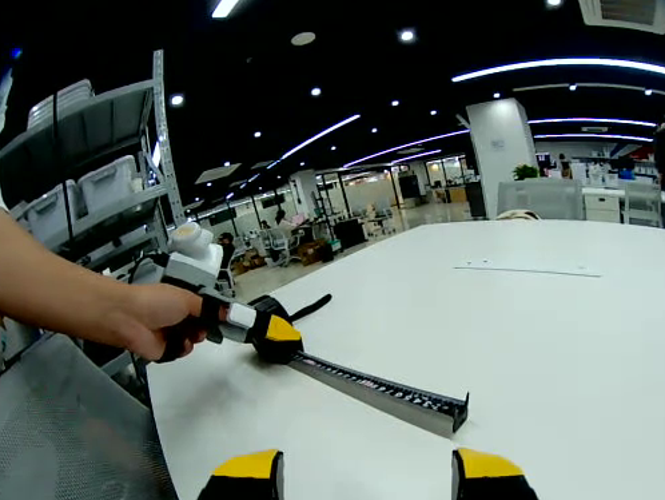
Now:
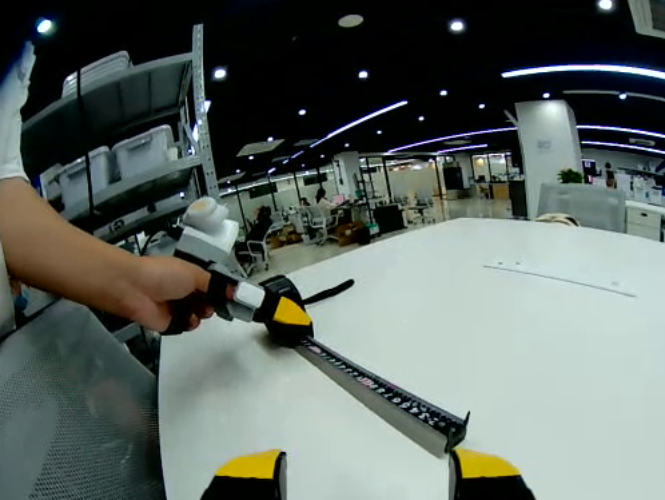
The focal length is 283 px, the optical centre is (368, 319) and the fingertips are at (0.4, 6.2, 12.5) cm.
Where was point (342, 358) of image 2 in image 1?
[337, 366]
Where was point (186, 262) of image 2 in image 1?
[176, 288]
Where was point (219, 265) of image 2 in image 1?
[209, 288]
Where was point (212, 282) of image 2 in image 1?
[204, 306]
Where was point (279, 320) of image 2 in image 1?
[271, 337]
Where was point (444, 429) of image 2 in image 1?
[449, 411]
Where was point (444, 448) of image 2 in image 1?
[451, 429]
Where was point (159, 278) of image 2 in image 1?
[153, 305]
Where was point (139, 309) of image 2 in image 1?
[135, 338]
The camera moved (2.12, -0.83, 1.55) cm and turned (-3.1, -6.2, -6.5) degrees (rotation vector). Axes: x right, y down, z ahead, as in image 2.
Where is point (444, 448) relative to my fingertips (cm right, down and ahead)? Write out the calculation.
In image 1: (451, 429)
Lens distortion: noticeable, but triangulation still works here
Without the rotation = (451, 429) rotated by (3.1, 6.2, 6.5) degrees = (471, 426)
Parallax in x = 471 - 444 = 27 px
Pixels from centre = 471 - 368 = 103 px
Depth = (focal length * move right - pixels from centre * move ahead) / parallax = (283 * 2.12 - 103 * 1.55) / 27 = (599.96 - 159.65) / 27 = 440.31 / 27 = 16.3 cm
Right of the camera ~ 4.8 cm
Down from the camera ~ 8.2 cm
From the fingertips = (right, down, depth) - fingertips = (4.8, 8.2, 16.3) - (0.4, 6.2, 12.5) = (4.4, 2.0, 3.8) cm
Would closing now pinch that exact spot? no
